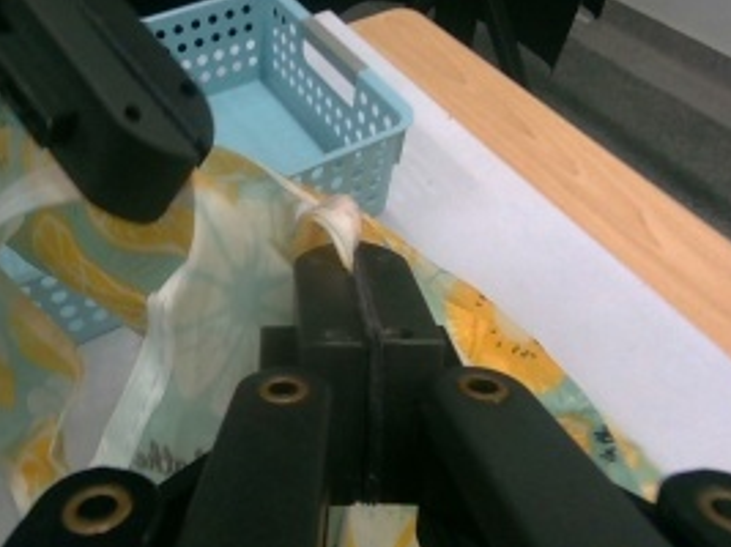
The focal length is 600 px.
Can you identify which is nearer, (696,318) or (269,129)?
(696,318)

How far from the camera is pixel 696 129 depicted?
60.42 inches

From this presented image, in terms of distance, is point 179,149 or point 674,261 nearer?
point 179,149

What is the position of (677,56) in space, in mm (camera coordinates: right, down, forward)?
(827, -585, 1684)

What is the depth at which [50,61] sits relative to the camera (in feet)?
0.28

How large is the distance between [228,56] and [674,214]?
0.37m

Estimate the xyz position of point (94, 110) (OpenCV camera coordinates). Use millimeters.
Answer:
(-41, -25, 85)

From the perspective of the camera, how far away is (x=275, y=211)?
0.13 metres

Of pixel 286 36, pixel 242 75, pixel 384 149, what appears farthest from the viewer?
pixel 242 75

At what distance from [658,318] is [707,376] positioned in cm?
4.1

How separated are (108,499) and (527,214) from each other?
41.1cm

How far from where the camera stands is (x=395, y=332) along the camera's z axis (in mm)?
81

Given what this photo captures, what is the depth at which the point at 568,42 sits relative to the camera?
1746 millimetres

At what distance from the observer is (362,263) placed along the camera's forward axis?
0.10m

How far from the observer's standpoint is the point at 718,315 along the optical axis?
421 millimetres

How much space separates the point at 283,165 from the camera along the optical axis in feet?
1.49

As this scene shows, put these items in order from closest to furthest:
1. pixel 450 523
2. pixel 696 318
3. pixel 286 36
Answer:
pixel 450 523 → pixel 696 318 → pixel 286 36

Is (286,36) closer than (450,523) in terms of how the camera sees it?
No

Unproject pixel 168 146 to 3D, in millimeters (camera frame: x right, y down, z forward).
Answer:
(-30, -19, 87)

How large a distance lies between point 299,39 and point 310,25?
2.0 cm

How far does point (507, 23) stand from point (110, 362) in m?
1.39

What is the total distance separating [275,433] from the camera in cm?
6.2

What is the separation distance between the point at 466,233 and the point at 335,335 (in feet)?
1.15
